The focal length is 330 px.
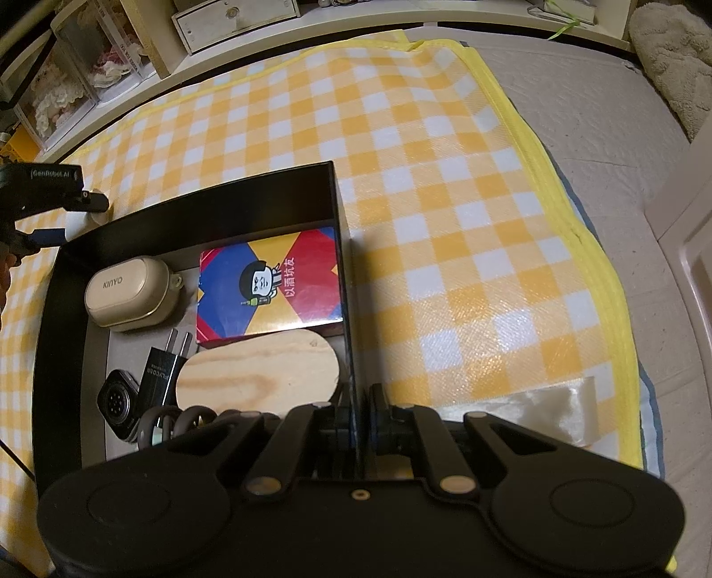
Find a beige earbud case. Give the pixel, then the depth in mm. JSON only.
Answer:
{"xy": [129, 294], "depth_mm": 165}

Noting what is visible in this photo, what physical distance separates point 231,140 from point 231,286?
0.488 ft

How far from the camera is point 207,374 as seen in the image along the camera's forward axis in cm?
15.9

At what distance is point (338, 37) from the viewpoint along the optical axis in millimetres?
317

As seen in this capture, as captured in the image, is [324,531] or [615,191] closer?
[324,531]

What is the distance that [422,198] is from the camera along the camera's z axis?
0.658 ft

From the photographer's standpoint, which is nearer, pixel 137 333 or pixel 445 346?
pixel 445 346

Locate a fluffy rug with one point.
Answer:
[677, 58]

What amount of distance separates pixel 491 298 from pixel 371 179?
0.112 m

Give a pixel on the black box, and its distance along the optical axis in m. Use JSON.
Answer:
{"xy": [214, 200], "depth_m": 0.156}

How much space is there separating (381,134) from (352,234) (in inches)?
3.39

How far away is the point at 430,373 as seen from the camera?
16.2cm

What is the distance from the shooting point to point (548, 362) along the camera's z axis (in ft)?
0.476

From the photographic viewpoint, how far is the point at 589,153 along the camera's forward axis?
0.748 ft

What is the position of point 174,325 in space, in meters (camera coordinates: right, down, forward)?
(-0.126, 0.011, 0.194)

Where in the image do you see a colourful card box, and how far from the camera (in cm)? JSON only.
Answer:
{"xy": [272, 280], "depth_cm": 17.7}

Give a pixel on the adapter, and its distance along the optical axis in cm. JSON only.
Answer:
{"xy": [85, 218], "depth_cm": 19.2}

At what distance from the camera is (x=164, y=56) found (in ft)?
0.928

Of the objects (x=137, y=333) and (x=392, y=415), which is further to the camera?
(x=137, y=333)

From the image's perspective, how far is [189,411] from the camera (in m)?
0.131

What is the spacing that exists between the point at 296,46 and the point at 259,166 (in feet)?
0.824

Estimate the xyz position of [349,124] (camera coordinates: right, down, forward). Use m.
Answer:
(-0.011, -0.141, 0.226)
